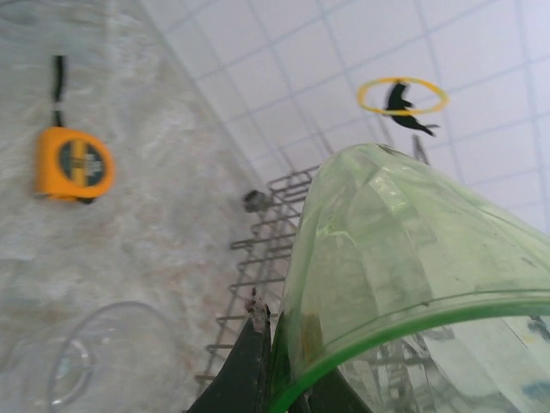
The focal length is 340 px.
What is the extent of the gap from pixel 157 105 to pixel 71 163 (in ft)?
0.499

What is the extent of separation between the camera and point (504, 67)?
37.9cm

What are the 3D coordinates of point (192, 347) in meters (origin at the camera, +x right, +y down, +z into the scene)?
(-0.087, 0.148, 0.357)

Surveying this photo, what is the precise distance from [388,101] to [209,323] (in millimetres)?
355

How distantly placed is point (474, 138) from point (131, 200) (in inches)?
16.93

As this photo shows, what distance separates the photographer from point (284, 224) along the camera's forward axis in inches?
22.15

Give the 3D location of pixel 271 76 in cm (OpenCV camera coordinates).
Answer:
(-0.4, -17.8, 45.5)

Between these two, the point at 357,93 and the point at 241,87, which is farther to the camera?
the point at 241,87

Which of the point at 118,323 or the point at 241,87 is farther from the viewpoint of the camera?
the point at 241,87

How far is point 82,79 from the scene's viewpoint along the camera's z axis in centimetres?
32.3

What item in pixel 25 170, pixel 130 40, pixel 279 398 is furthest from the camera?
pixel 130 40

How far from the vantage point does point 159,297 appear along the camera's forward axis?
338 millimetres

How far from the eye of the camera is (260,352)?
68mm

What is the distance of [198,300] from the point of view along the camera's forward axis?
379mm

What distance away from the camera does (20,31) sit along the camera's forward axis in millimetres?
284

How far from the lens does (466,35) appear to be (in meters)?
0.368

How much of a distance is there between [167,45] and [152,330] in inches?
14.23

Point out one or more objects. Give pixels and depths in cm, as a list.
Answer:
- tape measure [73, 163]: 27.5 cm
